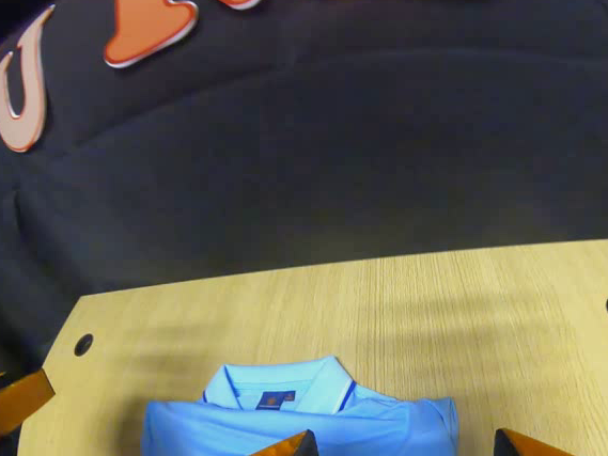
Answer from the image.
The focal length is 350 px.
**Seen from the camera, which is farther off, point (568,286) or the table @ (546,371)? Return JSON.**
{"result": "point (568,286)"}

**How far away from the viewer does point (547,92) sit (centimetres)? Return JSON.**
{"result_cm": 22.9}

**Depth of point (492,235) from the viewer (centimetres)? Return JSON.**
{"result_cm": 38.5}

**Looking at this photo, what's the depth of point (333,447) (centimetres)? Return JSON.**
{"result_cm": 22.7}

